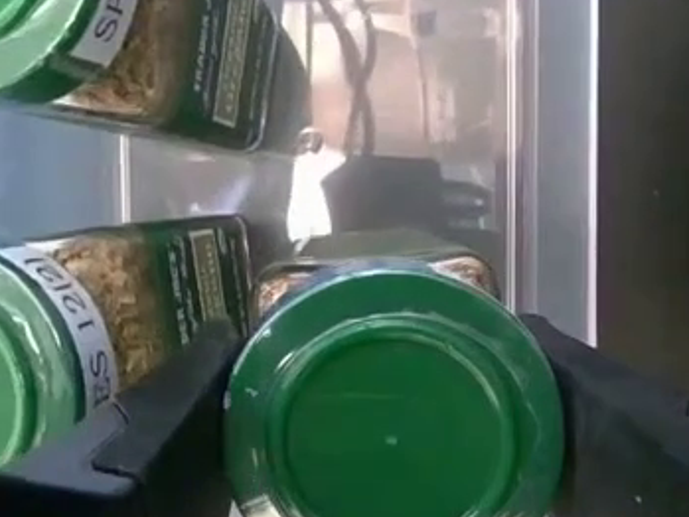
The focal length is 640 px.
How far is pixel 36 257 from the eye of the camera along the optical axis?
0.306 ft

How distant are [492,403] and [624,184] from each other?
12.8cm

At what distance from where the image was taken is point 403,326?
76mm

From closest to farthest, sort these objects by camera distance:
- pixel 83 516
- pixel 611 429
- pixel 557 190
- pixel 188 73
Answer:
pixel 83 516, pixel 611 429, pixel 188 73, pixel 557 190

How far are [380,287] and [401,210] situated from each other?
0.107 metres

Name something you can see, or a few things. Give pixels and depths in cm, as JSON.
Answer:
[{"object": "green lid", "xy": [253, 433], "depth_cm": 7.8}, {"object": "green-lidded jar", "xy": [393, 423], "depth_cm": 7.7}]

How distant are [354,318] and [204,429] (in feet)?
0.072

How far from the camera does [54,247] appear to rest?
10.0 centimetres

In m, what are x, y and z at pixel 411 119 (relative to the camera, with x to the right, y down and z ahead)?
(0.019, -0.040, 0.182)

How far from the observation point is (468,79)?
0.591ft

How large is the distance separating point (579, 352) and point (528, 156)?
3.90 inches

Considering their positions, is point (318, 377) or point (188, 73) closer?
point (318, 377)

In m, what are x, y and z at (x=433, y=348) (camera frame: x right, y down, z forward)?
(0.010, 0.011, 0.077)

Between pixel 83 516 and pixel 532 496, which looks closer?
pixel 83 516

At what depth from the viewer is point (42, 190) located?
192mm

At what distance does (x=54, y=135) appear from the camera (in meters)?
0.190

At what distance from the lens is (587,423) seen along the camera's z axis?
0.260ft

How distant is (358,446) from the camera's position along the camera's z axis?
0.077 meters
